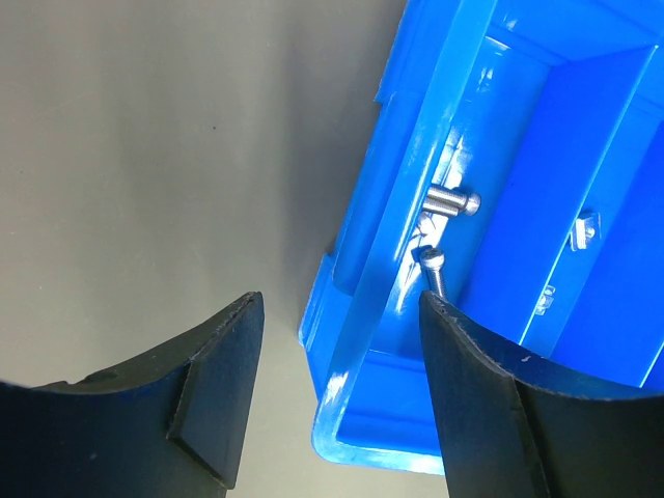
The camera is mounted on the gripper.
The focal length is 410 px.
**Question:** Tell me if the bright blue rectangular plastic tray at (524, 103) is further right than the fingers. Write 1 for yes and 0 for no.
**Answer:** 1

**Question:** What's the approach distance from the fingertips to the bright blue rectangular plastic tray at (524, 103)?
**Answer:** 11.5cm

